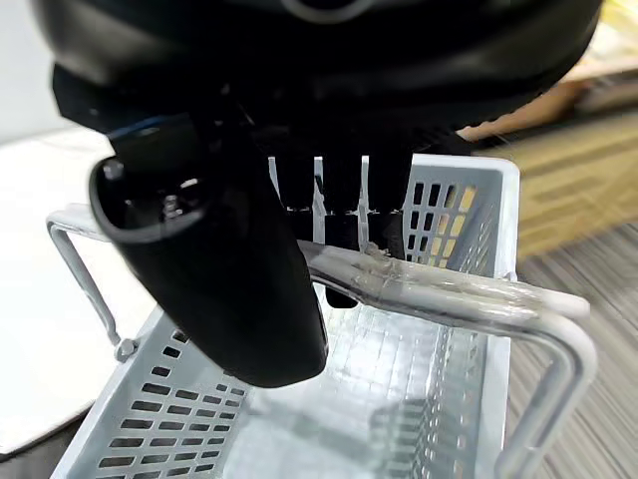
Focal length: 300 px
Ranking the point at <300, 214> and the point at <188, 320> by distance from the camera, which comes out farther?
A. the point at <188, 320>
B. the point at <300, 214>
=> B
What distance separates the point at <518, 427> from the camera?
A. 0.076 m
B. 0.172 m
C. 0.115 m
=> C
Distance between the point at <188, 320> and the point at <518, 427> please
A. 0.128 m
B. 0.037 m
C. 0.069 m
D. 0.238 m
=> A
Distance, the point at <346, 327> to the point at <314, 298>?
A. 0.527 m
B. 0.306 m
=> B
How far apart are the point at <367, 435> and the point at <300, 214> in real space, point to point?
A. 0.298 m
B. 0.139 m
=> A
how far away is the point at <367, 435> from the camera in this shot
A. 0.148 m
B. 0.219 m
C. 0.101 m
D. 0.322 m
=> D
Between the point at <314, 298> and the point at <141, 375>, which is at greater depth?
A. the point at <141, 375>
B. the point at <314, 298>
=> A
